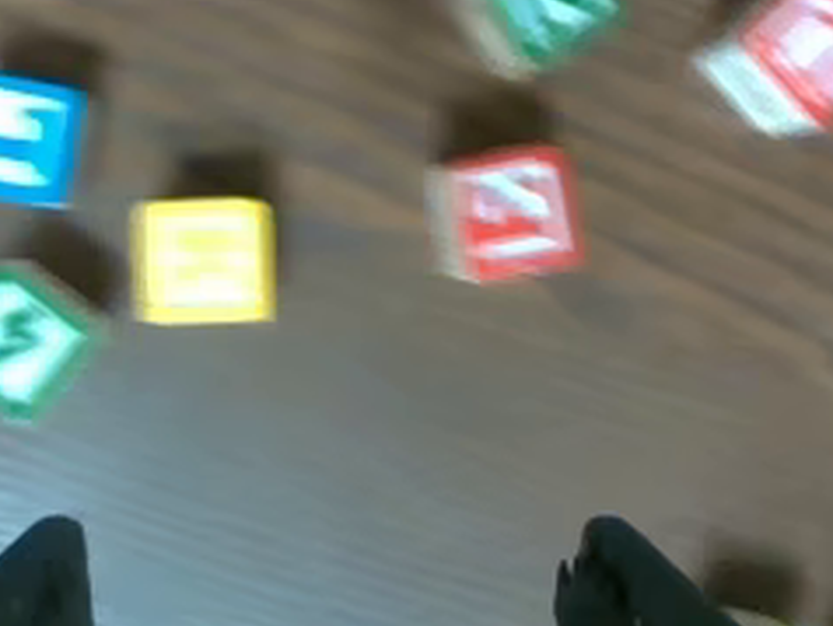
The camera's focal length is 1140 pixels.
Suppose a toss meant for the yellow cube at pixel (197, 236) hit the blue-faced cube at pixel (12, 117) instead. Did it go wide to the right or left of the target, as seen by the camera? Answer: left
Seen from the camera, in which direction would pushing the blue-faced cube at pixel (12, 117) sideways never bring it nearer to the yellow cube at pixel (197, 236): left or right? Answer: left
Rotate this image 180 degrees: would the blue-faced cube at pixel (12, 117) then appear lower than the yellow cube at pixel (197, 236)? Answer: yes
